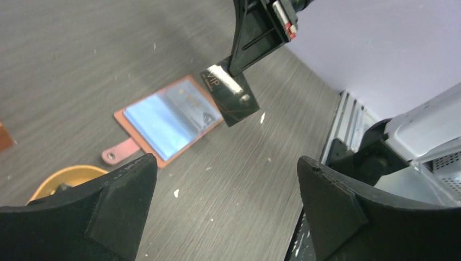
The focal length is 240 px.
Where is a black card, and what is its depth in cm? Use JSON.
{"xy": [229, 89], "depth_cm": 31.5}
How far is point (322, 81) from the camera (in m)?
0.659
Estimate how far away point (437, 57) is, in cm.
53.4
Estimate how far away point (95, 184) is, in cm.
9.4
